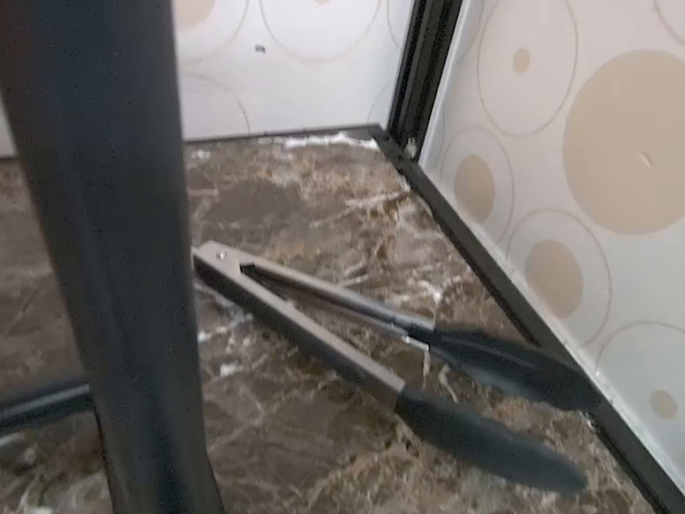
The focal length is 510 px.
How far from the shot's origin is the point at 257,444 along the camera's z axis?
23.9 cm

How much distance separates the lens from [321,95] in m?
0.470

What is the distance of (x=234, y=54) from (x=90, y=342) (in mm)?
370

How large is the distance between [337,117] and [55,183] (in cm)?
43.7

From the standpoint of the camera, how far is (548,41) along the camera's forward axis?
0.359 meters

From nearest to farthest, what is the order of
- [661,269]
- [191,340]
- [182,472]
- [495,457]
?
[191,340], [182,472], [495,457], [661,269]

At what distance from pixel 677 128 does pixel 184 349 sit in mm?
303

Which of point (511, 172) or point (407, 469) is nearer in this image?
point (407, 469)

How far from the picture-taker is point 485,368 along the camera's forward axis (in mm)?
271

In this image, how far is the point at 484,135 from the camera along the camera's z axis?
0.435 meters

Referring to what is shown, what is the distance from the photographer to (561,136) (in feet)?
1.182

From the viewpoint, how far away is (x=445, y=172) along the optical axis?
49.3cm

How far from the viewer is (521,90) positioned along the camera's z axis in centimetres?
38.9

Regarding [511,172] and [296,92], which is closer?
[511,172]

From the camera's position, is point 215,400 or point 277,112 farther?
point 277,112

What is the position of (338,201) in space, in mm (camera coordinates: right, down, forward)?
(-1, -38, 381)

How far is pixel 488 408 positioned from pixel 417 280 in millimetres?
94

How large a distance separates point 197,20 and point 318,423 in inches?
11.72

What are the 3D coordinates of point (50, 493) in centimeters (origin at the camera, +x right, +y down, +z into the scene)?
(-12.0, 9.1, 21.2)

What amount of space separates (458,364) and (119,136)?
0.782 feet

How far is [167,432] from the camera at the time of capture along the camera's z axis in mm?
111

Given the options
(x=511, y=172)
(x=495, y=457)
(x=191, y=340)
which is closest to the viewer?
(x=191, y=340)

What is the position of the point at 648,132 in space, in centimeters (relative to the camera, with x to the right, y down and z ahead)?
(18.7, -7.0, 30.1)
